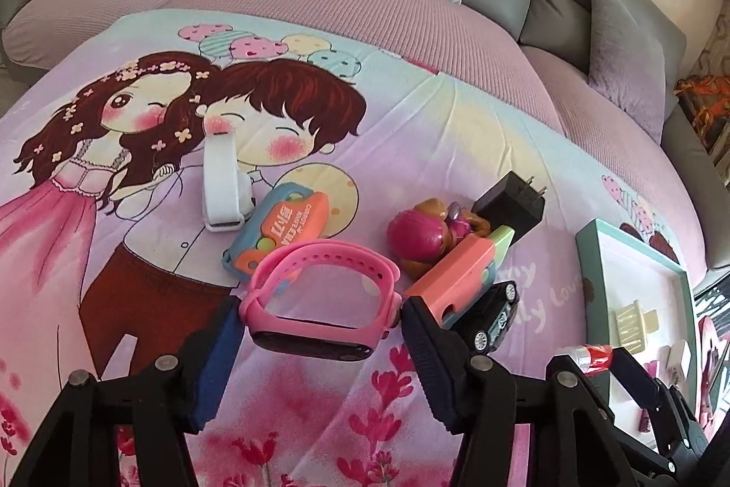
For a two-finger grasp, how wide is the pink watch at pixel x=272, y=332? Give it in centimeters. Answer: 5.9 centimeters, roughly.
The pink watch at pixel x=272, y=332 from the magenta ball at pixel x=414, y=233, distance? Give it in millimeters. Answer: It's about 106 millimeters.
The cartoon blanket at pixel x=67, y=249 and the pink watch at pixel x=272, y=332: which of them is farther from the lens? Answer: The farther one is the cartoon blanket.
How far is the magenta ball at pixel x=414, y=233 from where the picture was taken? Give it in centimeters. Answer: Roughly 17.7 centimeters from the viewpoint.
